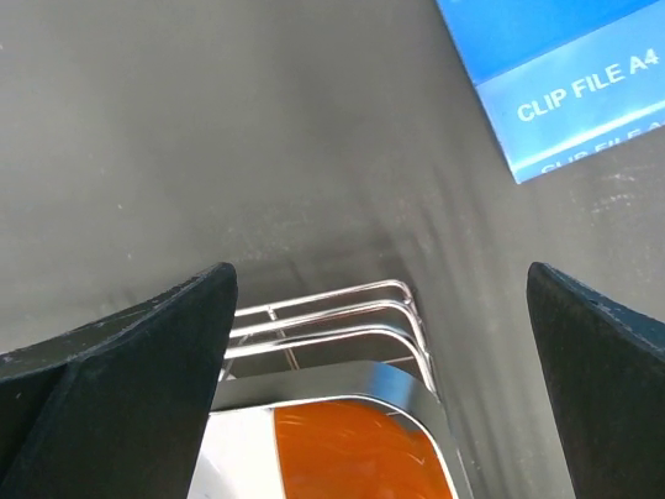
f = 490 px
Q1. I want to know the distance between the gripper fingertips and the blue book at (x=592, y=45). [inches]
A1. About 4.5 inches from the blue book at (x=592, y=45).

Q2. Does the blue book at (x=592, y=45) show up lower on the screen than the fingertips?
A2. No.

